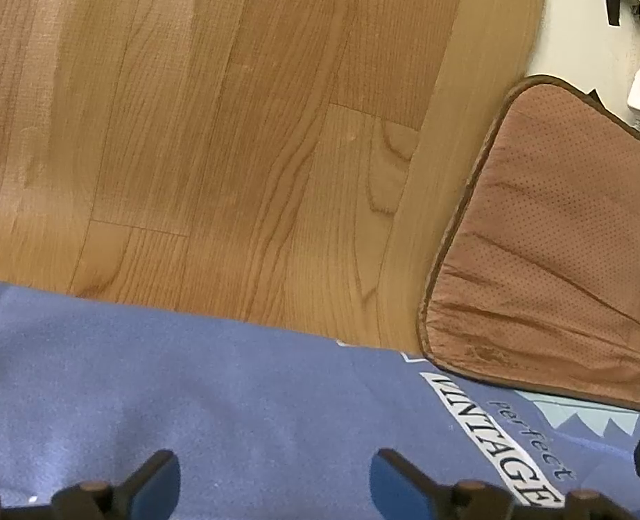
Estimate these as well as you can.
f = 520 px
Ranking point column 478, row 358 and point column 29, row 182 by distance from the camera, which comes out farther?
point column 478, row 358
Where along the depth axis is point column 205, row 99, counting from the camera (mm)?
412
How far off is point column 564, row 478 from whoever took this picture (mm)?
275
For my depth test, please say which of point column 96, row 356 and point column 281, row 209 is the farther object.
point column 281, row 209
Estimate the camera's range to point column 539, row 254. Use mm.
496
